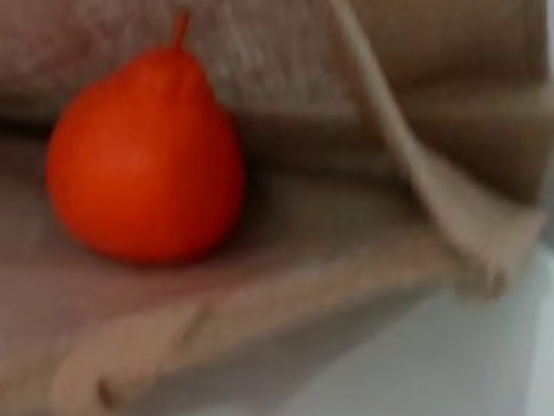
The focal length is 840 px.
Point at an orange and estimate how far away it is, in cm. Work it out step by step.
Pixel: (145, 161)
Edge pixels: (107, 79), (181, 260)
Size in the image = √((181 - 107)² + (260 - 79)²) = 196 px
Physical size ≈ 7.6 cm
Distance from the camera = focal length × physical size / size in the image = 840 × 7.6 / 196 = 32.6 cm
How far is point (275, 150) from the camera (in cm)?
37.2
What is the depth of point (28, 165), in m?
0.367
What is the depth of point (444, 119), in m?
0.327
